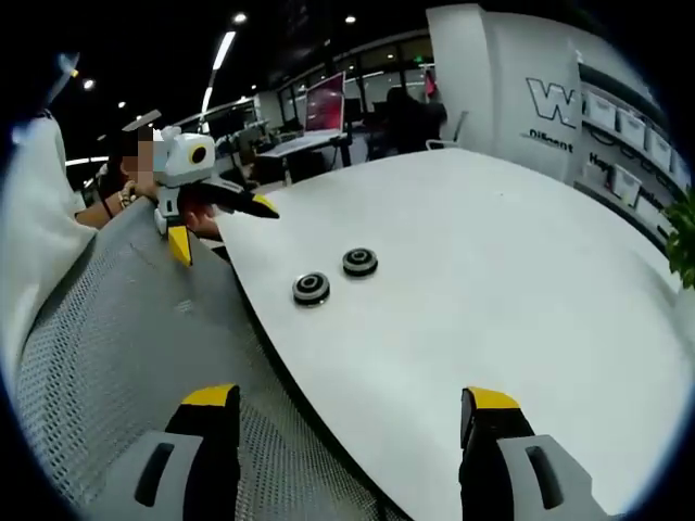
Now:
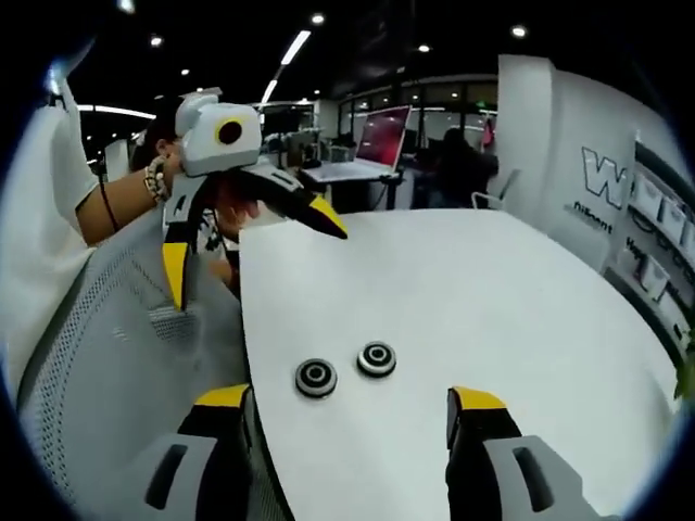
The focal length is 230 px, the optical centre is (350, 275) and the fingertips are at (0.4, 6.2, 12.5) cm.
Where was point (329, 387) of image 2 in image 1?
[323, 290]
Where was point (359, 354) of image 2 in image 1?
[343, 260]
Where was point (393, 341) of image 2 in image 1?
[371, 249]
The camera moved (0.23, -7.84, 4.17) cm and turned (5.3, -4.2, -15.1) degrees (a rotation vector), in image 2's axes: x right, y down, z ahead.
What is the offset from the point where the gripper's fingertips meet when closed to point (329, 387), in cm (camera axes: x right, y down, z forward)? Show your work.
Same point in image 1: (323, 290)
Lens distortion: too large to triangulate
Depth by eye ≈ 20.7 cm
Right of the camera ≈ -2.1 cm
Down from the camera ≈ 11.0 cm
From the fingertips = (right, down, depth) − fingertips = (-2.1, 11.0, 20.7) − (0.4, 6.2, 12.5) = (-2.5, 4.8, 8.2) cm
Would closing now pinch that exact spot? no
